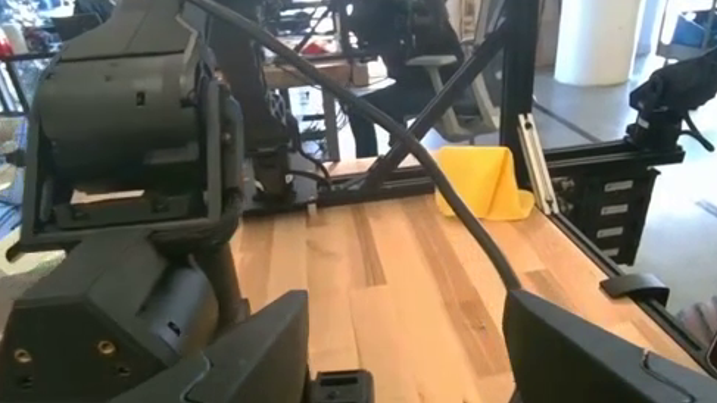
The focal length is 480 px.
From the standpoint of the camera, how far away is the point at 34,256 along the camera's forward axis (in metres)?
0.56

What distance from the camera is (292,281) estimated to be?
54.2 cm

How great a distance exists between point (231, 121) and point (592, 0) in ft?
14.30

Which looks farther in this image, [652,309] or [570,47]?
[570,47]

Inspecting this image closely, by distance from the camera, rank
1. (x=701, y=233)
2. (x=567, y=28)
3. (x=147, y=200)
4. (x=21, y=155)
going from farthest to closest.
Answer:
(x=567, y=28)
(x=21, y=155)
(x=701, y=233)
(x=147, y=200)

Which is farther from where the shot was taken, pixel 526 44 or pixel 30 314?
pixel 526 44

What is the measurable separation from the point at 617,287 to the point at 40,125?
0.49 m

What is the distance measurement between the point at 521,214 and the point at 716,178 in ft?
8.85

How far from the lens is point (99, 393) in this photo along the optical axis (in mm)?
150

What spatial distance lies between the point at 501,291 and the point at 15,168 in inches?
125.34

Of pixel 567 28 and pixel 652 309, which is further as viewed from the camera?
pixel 567 28

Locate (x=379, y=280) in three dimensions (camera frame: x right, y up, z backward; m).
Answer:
(0.023, -0.088, -0.529)

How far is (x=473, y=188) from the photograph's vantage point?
2.063 feet

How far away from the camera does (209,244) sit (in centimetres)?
20.1

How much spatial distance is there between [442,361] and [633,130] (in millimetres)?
572

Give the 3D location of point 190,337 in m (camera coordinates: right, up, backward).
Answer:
(-0.063, -0.051, -0.178)

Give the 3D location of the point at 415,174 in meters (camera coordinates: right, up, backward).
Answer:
(0.088, 0.041, -0.732)

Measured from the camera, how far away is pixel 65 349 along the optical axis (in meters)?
0.15

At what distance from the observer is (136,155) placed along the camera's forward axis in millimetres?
197

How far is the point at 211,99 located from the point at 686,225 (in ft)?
8.45

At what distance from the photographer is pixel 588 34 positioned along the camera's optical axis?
3.92 meters

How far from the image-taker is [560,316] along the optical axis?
0.284 feet

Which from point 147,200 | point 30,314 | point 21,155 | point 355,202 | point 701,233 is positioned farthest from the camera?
point 21,155
